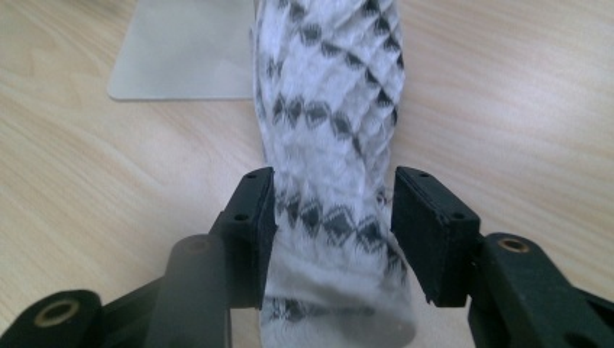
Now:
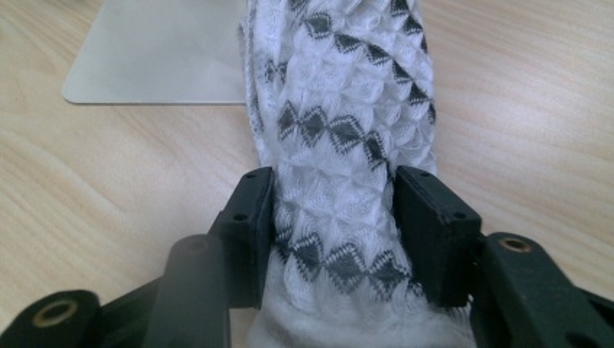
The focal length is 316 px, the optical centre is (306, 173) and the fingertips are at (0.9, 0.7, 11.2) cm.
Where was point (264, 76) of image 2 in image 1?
[266, 72]
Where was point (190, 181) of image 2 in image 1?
[212, 161]
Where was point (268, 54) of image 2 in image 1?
[270, 55]
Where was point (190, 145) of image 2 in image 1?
[211, 132]
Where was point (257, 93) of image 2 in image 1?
[260, 87]
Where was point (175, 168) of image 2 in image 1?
[200, 151]
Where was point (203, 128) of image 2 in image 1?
[221, 118]
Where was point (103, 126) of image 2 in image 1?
[142, 118]
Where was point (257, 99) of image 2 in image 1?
[260, 91]
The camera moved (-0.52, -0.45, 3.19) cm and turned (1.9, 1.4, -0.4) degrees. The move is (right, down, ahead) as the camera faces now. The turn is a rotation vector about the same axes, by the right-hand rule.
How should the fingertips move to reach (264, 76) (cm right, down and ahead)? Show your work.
Same point in image 1: (266, 72)
Lens distortion: small
Without the rotation = (266, 72) rotated by (-1.9, -1.4, 0.4) degrees = (259, 83)
Shift in y = 83 - 76 = 7 px, too small to triangulate
Estimated depth ~ 10.0 cm
Right of the camera = (x - centre x) * depth / focal length = (264 - 306) * 10.0 / 316 = -1.3 cm
Down from the camera = (y - centre y) * depth / focal length = (76 - 173) * 10.0 / 316 = -3.1 cm
Offset = (right, down, depth) - fingertips = (-1.3, -3.1, 10.0) - (0.9, 0.7, 11.2) = (-2.2, -3.8, -1.2) cm
Between the fingers? no
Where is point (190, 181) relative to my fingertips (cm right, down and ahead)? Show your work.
Same point in image 1: (212, 161)
Lens distortion: small
Without the rotation = (212, 161) rotated by (-1.9, -1.4, 0.4) degrees = (204, 171)
Shift in x = 204 - 190 = 14 px
Pixels from centre = 204 - 306 = -102 px
Depth = (focal length * move right - pixels from centre * move ahead) / shift = (316 * (-0.52) - (-102) * 3.19) / 14 = (-164.32 - (-325.38)) / 14 = 161.06 / 14 = 11.5 cm
Right of the camera = (x - centre x) * depth / focal length = (190 - 306) * 11.5 / 316 = -4.2 cm
Down from the camera = (y - centre y) * depth / focal length = (181 - 173) * 11.5 / 316 = 0.3 cm
Offset = (right, down, depth) - fingertips = (-4.2, 0.3, 11.5) - (0.9, 0.7, 11.2) = (-5.1, -0.4, 0.3) cm
Between the fingers? no
